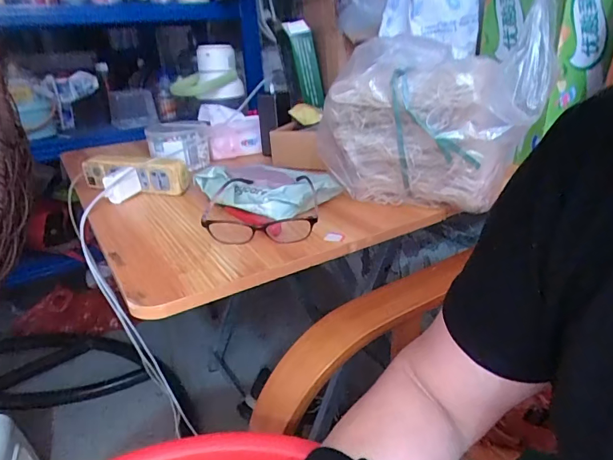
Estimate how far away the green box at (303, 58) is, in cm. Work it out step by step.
Edge pixels: (295, 20), (317, 107)
Real size ≈ 19.5 cm
Size in the image = √((317 − 295)² + (107 − 20)²) = 90 px
Focal length ≈ 430 px
Distance from the camera = focal length × real size / size in the image = 430 × 19.5 / 90 = 93.2 cm
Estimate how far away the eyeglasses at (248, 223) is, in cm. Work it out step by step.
Edge pixels: (200, 220), (318, 215)
Real size ≈ 15.7 cm
Size in the image = √((318 − 200)² + (220 − 215)²) = 118 px
Distance from the camera = focal length × real size / size in the image = 430 × 15.7 / 118 = 57.2 cm
